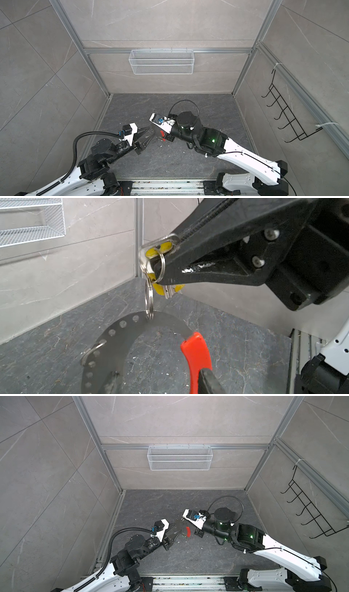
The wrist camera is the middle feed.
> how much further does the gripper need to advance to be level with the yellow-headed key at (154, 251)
1.2 in
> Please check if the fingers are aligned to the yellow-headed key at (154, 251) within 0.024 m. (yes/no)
no
